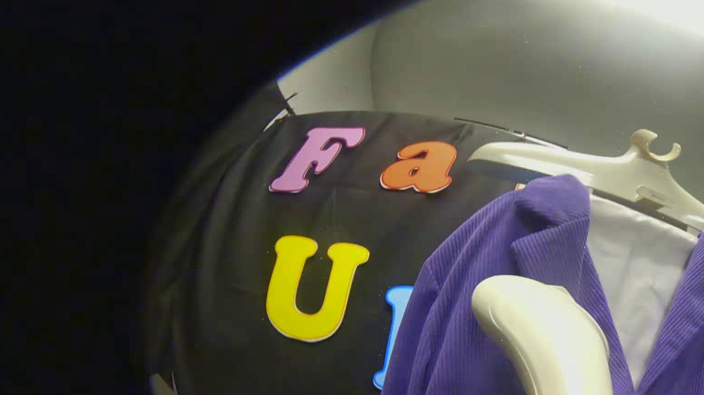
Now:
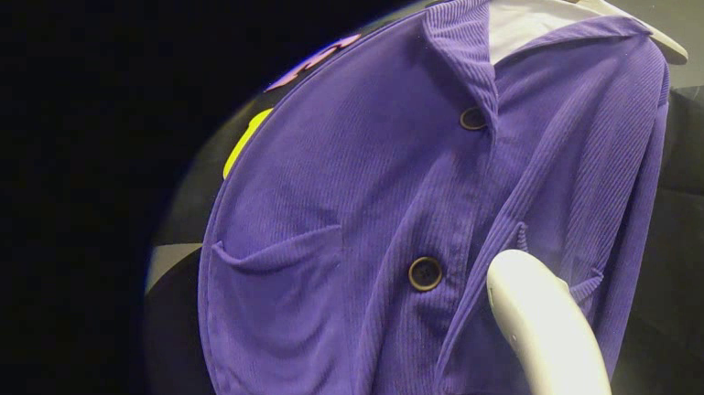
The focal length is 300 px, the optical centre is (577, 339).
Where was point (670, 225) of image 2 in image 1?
out of view
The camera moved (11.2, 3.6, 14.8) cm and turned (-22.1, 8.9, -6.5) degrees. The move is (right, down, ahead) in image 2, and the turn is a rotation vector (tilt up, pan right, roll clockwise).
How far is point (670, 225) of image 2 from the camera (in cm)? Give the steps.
In image 1: out of view, so can't triangulate
Depth by eye ≈ 58.7 cm
